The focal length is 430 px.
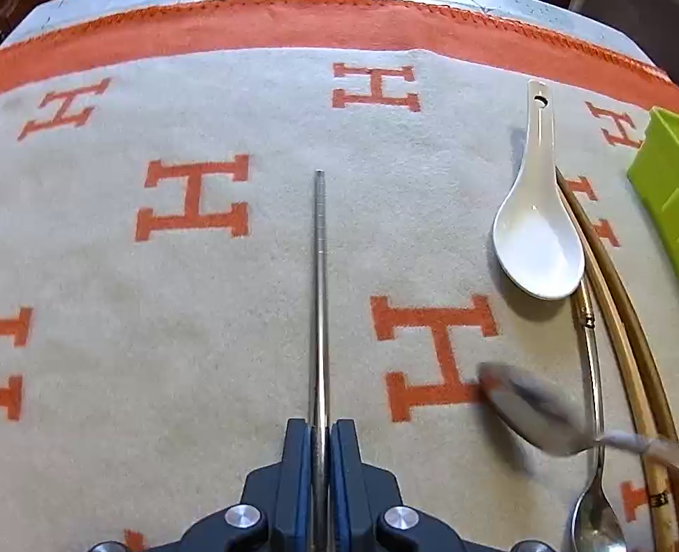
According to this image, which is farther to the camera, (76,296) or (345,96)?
(345,96)

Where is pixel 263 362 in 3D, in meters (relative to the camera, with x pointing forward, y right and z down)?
(0.134, -0.024, 0.027)

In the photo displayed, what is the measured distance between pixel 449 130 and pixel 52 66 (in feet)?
0.839

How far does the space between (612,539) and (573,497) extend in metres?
0.023

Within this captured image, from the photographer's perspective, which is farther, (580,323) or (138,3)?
(138,3)

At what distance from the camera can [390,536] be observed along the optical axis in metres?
0.071

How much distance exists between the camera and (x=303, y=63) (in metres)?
0.222

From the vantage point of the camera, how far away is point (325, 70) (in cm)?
22.0

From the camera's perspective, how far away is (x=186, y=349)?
13.4cm

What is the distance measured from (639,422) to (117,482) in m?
0.191

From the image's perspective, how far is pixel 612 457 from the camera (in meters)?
0.127

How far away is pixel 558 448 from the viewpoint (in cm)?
11.7

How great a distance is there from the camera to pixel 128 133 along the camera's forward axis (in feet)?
0.605

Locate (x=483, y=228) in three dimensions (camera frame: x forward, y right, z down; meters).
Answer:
(0.173, 0.060, -0.021)

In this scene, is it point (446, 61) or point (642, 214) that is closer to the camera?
point (642, 214)

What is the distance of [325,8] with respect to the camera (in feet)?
0.869

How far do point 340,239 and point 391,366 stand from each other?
52 millimetres

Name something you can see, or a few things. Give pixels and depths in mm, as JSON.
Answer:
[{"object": "steel chopstick", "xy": [321, 286], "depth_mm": 150}, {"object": "metal spoon", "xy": [531, 405], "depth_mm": 122}]
